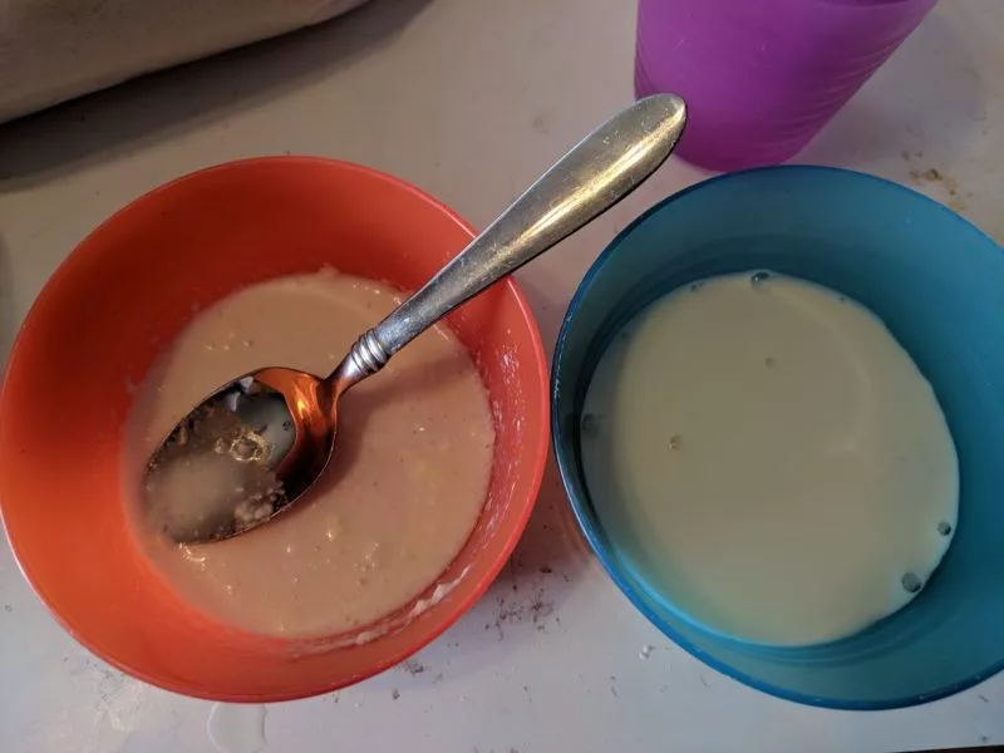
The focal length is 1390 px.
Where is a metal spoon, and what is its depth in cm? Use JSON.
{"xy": [303, 407], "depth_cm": 36.9}
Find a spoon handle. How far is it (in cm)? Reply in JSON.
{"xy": [535, 222], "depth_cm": 32.9}
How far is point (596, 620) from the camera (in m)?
0.37
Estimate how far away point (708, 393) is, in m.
0.38
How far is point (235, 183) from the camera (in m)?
0.35
